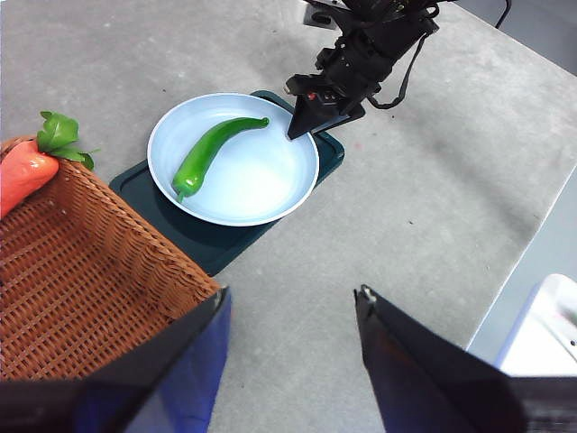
How far do the fingertips need to slide left or right to match up with the basket at (82, 271)?
(A) right: 20.3 cm (B) left: 20.3 cm
B
Please estimate how far the basket at (82, 271) lies ahead of the gripper tips along its pointing axis.
(A) 11.6 cm (B) 5.8 cm (C) 23.6 cm
C
